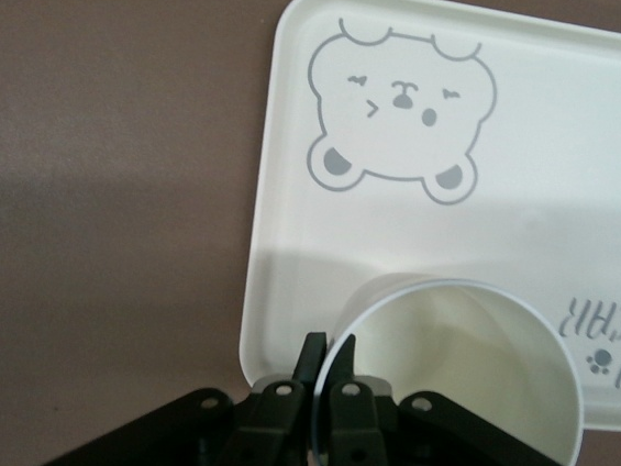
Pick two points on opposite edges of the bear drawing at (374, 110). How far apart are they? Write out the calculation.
Actual span ~ 9.1 cm
Edges: (316, 100), (479, 129)
Apparent span = sqrt((479 - 316)**2 + (129 - 100)**2) = 166 px
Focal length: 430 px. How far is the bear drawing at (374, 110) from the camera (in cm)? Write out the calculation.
Depth = focal length * actual span / apparent span = 430 * 9.1 / 166 = 23.6 cm
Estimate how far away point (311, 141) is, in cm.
22.6
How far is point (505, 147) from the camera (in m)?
0.238
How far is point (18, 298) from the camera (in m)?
0.217
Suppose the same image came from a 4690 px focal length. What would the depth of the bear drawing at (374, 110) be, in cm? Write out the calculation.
Depth = focal length * actual span / apparent span = 4690 * 9.1 / 166 = 257.1 cm
